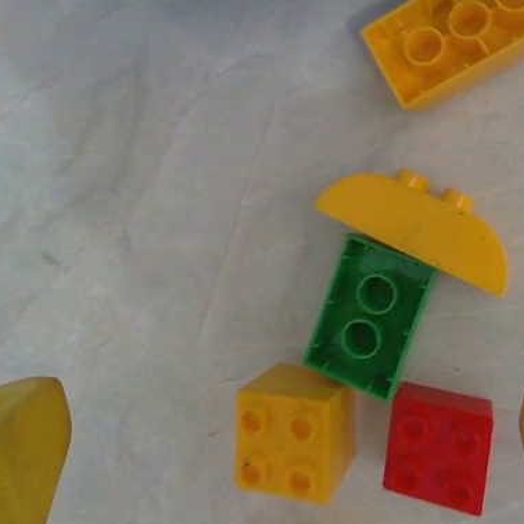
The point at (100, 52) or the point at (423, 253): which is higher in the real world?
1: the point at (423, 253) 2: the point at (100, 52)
1
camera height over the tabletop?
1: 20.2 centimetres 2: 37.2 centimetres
1
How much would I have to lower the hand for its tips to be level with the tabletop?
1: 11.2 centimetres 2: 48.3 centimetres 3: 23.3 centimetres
1
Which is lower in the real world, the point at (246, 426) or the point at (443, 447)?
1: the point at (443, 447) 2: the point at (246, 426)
1
